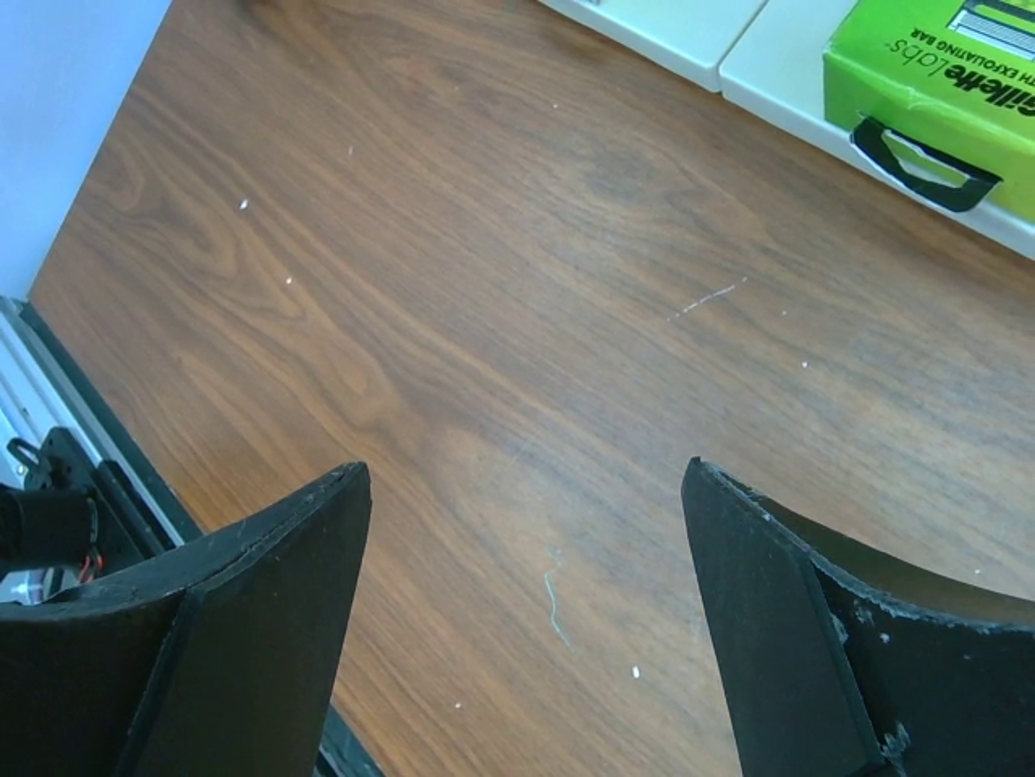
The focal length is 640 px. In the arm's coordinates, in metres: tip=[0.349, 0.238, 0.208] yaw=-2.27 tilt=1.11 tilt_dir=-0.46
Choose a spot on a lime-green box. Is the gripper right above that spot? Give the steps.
Lime-green box: at (929, 80)
Where the gripper would land: (694, 494)
Error right in the picture ≈ 0.107 m
Error up in the picture ≈ 0.141 m
Picture right, in the arm's axes = (cos(yaw), sin(yaw)) = (cos(-2.27), sin(-2.27)) = (-0.644, -0.765)
Picture up, in the arm's axes = (-sin(yaw), cos(yaw)) = (0.765, -0.644)
Move = error right * picture right + error up * picture up = 0.107 * (-0.644, -0.765) + 0.141 * (0.765, -0.644) = (0.039, -0.173) m
New position = tip + move = (0.349, 0.238) + (0.039, -0.173) = (0.388, 0.065) m
Length of the move = sqrt(0.039^2 + (-0.173)^2) = 0.177 m
Lined up (within 0.02 m)? 0.177 >= 0.02, so no
